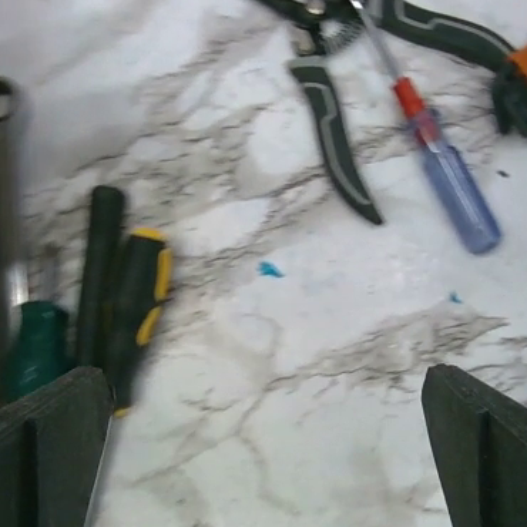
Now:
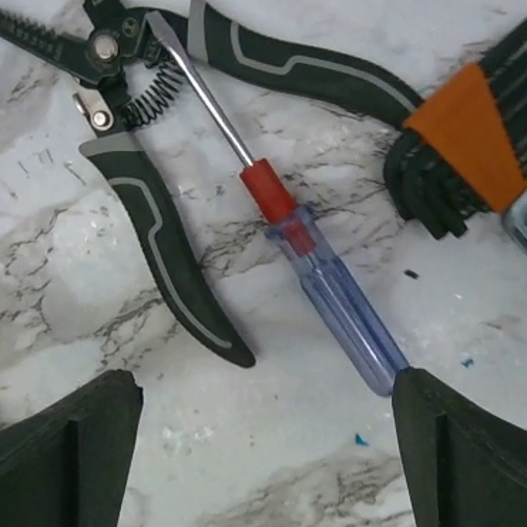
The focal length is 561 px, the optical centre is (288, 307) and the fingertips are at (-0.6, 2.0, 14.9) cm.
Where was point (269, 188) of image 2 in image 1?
[410, 95]
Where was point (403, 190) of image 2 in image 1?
[504, 101]
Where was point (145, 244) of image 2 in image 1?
[319, 127]
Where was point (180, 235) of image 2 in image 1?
[341, 129]
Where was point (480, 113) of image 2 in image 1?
out of view
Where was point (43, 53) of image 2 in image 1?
[275, 7]
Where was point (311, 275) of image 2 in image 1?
[433, 154]
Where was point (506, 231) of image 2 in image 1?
out of view
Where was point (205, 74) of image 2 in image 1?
[375, 28]
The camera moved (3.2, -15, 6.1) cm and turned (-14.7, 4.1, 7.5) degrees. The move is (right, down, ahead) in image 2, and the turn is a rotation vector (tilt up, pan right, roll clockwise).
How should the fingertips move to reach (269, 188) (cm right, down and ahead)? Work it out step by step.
In image 1: (410, 95)
Lens distortion: small
Corrected for the turn = (410, 95) rotated by (14.7, -4.1, -7.5) degrees = (341, -102)
Parallax in y = -102 - 188 = -290 px
Pixels from centre = -102 - 307 = -409 px
Depth = (focal length × move down - pixels from centre × move ahead) / parallax = (561 × (-15) - (-409) × 6.1) / (-290) = (-8415 - (-2494.9)) / (-290) = -5920.1 / (-290) = 20.4 cm
Right of the camera = (x - centre x) × depth / focal length = (269 - 288) × 20.4 / 561 = -0.7 cm
Down from the camera = (y - centre y) × depth / focal length = (188 - 307) × 20.4 / 561 = -4.3 cm
From the fingertips = (right, down, depth) - fingertips = (-0.7, -4.3, 20.4) - (-0.6, 2.0, 14.9) = (-0.1, -6.3, 5.5) cm
Would closing now pinch that exact spot? no
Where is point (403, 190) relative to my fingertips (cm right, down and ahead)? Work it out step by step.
In image 1: (504, 101)
Lens distortion: small
Corrected for the turn = (504, 101) rotated by (14.7, -4.1, -7.5) degrees = (445, -104)
Parallax in y = -104 - 190 = -294 px
Pixels from centre = -104 - 307 = -411 px
Depth = (focal length × move down - pixels from centre × move ahead) / parallax = (561 × (-15) - (-411) × 6.1) / (-294) = (-8415 - (-2507.1)) / (-294) = -5907.9 / (-294) = 20.1 cm
Right of the camera = (x - centre x) × depth / focal length = (403 - 288) × 20.1 / 561 = 4.1 cm
Down from the camera = (y - centre y) × depth / focal length = (190 - 307) × 20.1 / 561 = -4.2 cm
From the fingertips = (right, down, depth) - fingertips = (4.1, -4.2, 20.1) - (-0.6, 2.0, 14.9) = (4.7, -6.2, 5.2) cm
Would closing now pinch that exact spot? no
